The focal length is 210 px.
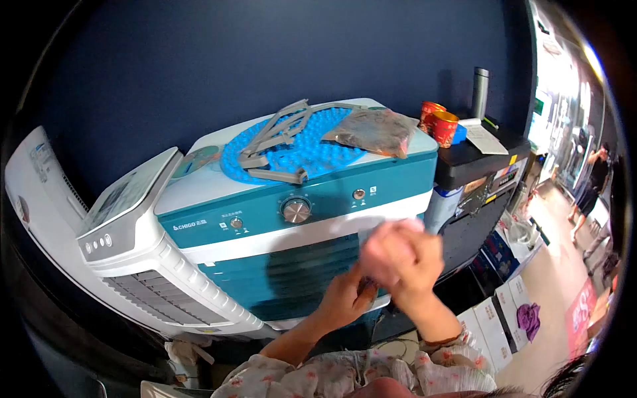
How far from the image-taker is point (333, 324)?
26.6cm

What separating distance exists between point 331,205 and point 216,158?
0.283 m

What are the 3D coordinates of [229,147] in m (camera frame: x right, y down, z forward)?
(-0.199, -0.141, 0.430)

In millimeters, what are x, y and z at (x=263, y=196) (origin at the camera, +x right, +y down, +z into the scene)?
(-82, -18, 315)

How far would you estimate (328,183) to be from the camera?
0.325m

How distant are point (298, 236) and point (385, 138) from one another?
237mm

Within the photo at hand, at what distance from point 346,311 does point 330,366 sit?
0.394ft

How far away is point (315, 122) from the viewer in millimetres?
449

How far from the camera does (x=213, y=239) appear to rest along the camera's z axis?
1.185 feet

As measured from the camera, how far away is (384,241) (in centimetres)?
20.8

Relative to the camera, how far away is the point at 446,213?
47.7 cm

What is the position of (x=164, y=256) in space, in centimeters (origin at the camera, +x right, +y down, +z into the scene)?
(-39.0, 12.4, 40.9)

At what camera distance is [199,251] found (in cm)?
40.4

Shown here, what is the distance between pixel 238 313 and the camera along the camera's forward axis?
72.0 cm

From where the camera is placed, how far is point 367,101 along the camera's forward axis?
1.718 ft

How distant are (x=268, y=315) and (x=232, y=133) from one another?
1.995 ft
